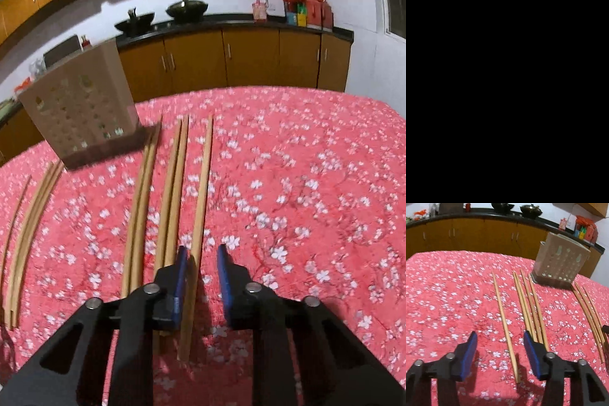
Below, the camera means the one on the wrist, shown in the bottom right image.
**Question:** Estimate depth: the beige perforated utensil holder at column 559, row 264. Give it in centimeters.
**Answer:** approx. 25.9 cm

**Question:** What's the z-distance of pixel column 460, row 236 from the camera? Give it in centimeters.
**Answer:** approx. 109.2 cm

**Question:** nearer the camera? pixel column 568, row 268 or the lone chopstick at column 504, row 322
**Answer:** the lone chopstick at column 504, row 322

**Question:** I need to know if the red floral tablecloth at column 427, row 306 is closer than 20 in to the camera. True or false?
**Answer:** true

